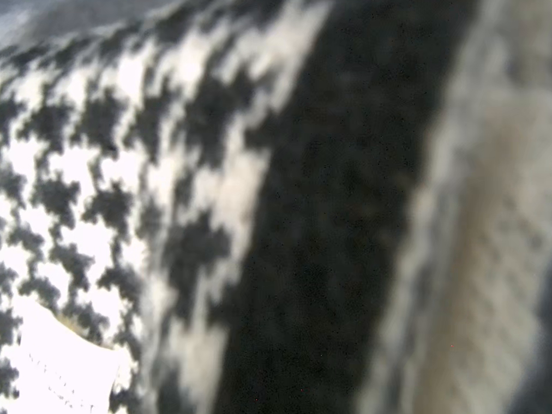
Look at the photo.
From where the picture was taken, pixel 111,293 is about eleven centimetres away.
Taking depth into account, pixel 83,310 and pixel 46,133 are six centimetres apart.
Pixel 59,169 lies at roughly twelve centimetres from the camera.
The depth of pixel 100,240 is eleven centimetres.
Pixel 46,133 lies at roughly twelve centimetres from the camera.
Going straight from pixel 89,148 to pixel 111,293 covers four centimetres.
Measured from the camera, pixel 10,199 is thirteen centimetres away.
